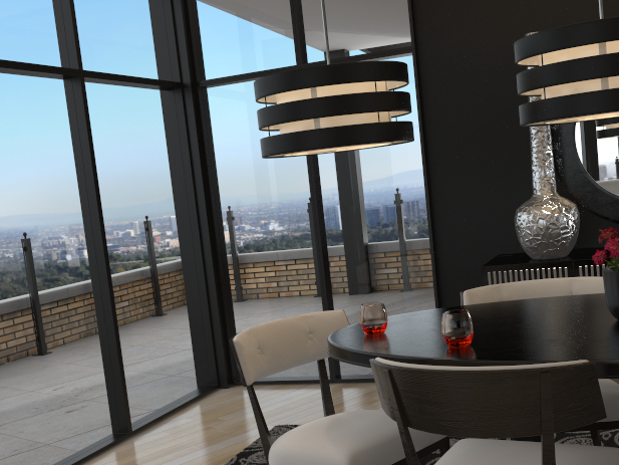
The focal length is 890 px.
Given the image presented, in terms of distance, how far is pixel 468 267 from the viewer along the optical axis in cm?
544

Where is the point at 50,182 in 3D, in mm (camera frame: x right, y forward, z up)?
(-1339, 4591, 258)

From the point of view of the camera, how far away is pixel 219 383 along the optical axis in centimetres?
597

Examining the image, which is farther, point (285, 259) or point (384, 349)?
point (285, 259)

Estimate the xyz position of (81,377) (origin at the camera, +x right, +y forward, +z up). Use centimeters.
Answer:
(-122, 467, -77)

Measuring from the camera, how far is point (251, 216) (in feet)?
19.4

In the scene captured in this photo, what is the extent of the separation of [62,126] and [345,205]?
1.85m

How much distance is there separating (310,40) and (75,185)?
1805mm

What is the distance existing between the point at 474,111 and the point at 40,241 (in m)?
2.61

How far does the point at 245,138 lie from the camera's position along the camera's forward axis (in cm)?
587

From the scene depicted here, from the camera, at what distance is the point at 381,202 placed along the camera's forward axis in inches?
220

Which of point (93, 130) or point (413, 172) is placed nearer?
point (93, 130)

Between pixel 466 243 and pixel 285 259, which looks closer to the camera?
pixel 466 243

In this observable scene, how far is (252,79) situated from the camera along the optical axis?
5.82 m

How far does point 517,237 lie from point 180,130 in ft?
7.47

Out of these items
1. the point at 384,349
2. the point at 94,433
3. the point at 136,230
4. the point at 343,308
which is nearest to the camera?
the point at 384,349

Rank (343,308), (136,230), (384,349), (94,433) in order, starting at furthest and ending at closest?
1. (343,308)
2. (136,230)
3. (94,433)
4. (384,349)

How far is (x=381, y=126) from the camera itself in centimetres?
291

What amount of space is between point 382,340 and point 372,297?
9.01 feet

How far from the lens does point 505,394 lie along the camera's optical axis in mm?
2211

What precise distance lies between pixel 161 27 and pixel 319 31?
3.37ft

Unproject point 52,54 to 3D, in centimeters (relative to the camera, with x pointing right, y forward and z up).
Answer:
(-135, 471, 93)

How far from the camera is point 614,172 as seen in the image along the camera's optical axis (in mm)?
5090
